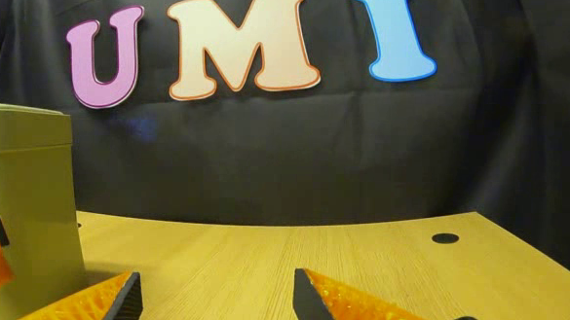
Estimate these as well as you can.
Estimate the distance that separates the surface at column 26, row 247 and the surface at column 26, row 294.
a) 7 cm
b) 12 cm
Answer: a) 7 cm
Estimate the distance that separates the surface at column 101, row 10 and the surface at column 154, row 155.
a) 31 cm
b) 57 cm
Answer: b) 57 cm
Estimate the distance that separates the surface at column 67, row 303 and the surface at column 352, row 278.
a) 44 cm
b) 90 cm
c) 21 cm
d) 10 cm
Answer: a) 44 cm
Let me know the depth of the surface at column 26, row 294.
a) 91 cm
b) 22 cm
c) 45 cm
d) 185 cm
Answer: b) 22 cm
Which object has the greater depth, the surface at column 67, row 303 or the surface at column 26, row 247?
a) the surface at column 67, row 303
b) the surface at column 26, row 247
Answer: b) the surface at column 26, row 247
